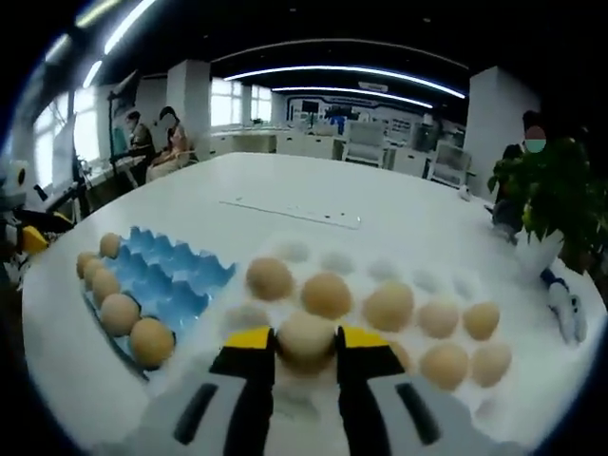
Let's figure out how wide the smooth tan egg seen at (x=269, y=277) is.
About 0.041 m
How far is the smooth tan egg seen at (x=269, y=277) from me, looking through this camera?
About 0.160 m
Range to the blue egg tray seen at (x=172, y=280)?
About 0.166 m
